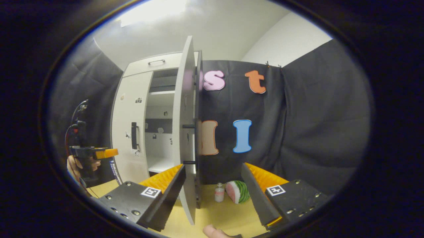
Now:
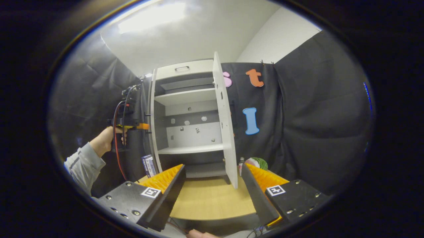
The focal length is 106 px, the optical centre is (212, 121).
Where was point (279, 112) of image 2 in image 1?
[279, 127]
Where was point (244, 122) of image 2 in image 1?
[234, 137]
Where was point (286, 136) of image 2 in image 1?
[282, 158]
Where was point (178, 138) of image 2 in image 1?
[149, 148]
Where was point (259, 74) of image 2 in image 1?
[261, 78]
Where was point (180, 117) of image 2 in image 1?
[153, 123]
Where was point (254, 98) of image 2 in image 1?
[251, 107]
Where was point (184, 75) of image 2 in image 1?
[158, 71]
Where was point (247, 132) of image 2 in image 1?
[235, 150]
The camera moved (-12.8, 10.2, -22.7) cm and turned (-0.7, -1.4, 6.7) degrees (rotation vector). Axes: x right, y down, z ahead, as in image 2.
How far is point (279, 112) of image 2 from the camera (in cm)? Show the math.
Same point in image 1: (279, 127)
Lens distortion: too large to triangulate
Estimated depth ≈ 102.7 cm
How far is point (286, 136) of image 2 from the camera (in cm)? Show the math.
Same point in image 1: (282, 158)
Lens distortion: too large to triangulate
Estimated depth ≈ 98.9 cm
